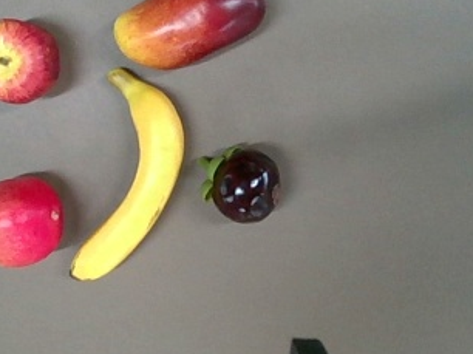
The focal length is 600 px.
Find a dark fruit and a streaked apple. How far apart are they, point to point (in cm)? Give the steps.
Dark fruit: at (243, 175), depth: about 48.1 cm
Streaked apple: at (13, 54), depth: about 47.6 cm
Difference across the image: about 20.7 cm
Depth difference = 48.1 - 47.6 = 0.5 cm
Total distance = sqrt(difference across the image^2 + depth difference^2) = sqrt(20.7^2 + 0.5^2) = 20.7 cm
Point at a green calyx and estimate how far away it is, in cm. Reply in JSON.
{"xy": [209, 163], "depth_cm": 52.0}
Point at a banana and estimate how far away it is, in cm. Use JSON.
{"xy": [156, 121], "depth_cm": 50.0}
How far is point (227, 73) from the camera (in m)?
0.52
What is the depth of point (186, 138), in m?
0.53
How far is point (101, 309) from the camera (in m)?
0.57
